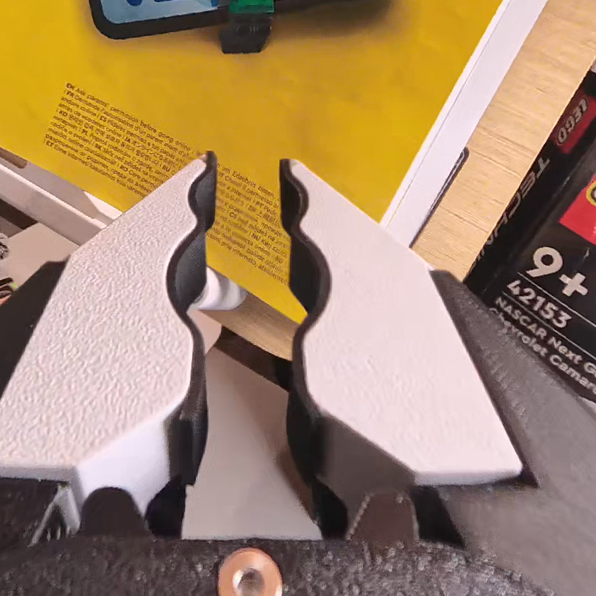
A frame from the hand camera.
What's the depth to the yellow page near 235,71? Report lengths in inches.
6.5 in.
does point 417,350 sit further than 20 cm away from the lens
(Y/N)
N.
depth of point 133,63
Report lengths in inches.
6.6 in.
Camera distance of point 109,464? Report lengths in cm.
6.7 cm.
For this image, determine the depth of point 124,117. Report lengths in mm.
172 mm.
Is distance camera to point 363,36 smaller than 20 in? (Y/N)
Y.
